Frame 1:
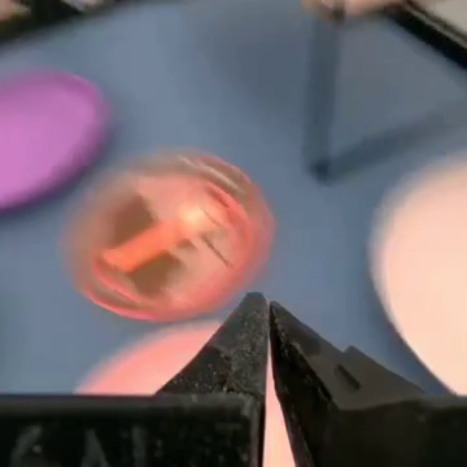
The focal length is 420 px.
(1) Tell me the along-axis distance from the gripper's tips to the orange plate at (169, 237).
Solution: Around 21.3 centimetres forward.
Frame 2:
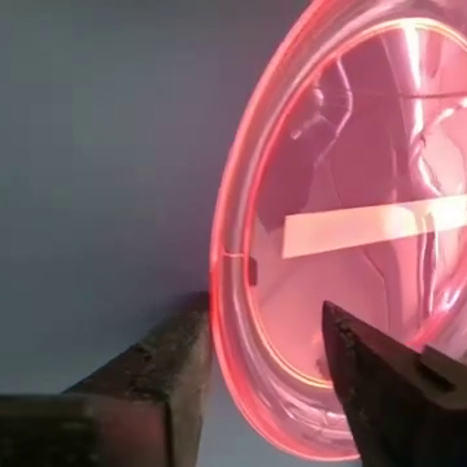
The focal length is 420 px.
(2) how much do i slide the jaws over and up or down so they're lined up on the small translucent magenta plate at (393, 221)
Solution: I'd say 4.4 centimetres to the right and 1.4 centimetres up.
